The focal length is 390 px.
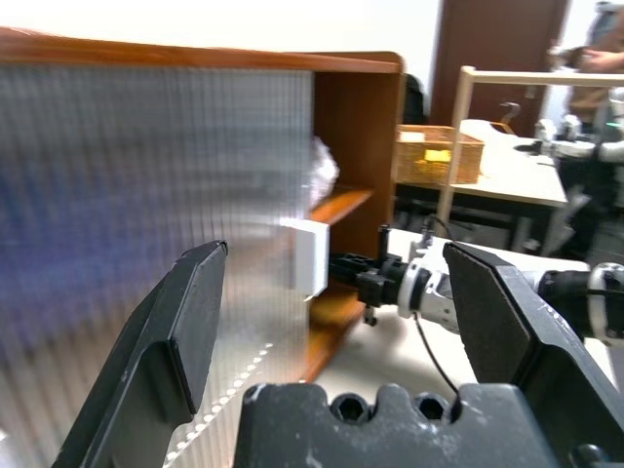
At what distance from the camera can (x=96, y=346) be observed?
0.548 ft

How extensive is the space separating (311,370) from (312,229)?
151 millimetres

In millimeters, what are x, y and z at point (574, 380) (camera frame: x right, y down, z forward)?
(45, 25, 65)

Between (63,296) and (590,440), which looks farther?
(63,296)

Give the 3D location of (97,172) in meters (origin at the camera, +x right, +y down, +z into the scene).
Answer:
(-0.086, -0.026, 0.153)

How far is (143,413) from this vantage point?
66 millimetres

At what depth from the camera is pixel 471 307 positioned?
0.313 feet

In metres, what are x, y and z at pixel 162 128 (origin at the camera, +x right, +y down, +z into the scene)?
(-0.068, -0.049, 0.175)

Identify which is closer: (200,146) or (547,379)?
(547,379)

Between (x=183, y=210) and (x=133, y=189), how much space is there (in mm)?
32

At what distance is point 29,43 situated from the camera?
0.120m

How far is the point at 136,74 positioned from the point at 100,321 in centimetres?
10.7

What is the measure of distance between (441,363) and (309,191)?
24.0 cm

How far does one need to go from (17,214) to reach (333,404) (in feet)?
0.431

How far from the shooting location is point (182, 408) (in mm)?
77

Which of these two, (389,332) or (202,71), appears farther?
(389,332)

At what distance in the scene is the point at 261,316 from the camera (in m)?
0.284

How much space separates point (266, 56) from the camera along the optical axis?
224 mm

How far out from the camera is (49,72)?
0.132 meters

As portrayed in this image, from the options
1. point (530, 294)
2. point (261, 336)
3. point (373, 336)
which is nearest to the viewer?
point (530, 294)

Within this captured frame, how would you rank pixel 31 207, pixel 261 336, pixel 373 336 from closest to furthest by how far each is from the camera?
pixel 31 207, pixel 261 336, pixel 373 336

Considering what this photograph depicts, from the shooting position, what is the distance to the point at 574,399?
6.5 centimetres

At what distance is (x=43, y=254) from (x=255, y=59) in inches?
5.76
